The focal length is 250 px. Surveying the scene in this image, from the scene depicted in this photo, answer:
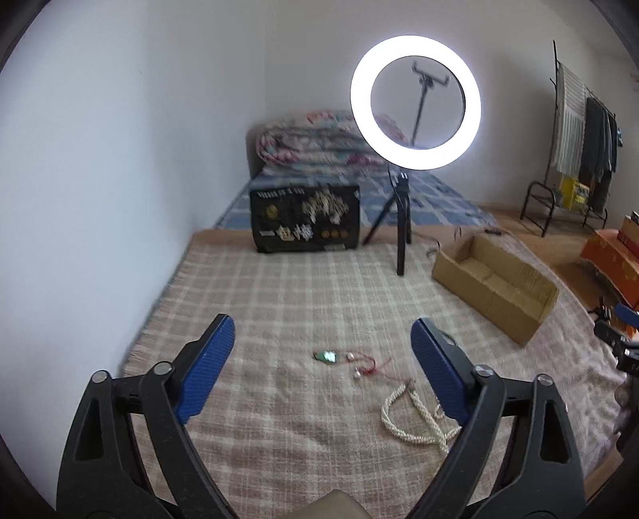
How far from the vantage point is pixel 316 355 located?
32.2 cm

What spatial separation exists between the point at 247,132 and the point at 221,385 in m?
1.076

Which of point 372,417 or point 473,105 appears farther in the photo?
point 473,105

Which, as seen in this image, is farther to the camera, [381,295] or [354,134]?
[354,134]

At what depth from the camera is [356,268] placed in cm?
50.0

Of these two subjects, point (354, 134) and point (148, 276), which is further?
point (354, 134)

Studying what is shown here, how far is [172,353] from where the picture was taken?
0.298m

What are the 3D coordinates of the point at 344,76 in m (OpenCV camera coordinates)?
(0.152, -1.123, 1.283)

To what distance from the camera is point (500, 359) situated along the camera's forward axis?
0.284m

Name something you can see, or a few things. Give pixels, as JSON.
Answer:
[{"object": "lit ring light", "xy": [415, 103]}]

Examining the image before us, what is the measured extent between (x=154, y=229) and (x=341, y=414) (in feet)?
1.475

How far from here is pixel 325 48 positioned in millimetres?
1164

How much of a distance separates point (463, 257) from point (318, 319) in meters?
0.377

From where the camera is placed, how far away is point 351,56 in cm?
119.9

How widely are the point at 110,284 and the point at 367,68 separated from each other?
1.747 feet

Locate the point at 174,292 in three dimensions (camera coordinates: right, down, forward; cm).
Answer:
(-28.1, 7.7, 41.0)

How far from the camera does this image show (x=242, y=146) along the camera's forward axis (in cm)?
96.8

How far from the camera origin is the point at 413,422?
229mm
